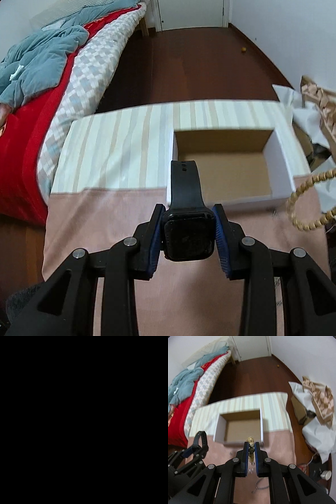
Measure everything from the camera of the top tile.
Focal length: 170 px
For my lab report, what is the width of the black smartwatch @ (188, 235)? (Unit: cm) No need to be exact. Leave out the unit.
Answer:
3
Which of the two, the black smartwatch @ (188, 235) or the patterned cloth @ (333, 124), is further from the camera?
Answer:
patterned cloth
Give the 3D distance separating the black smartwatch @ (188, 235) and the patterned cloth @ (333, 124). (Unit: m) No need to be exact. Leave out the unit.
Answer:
0.87
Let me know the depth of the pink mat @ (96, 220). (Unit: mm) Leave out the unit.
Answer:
275
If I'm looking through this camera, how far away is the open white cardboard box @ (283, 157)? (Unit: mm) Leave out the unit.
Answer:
244
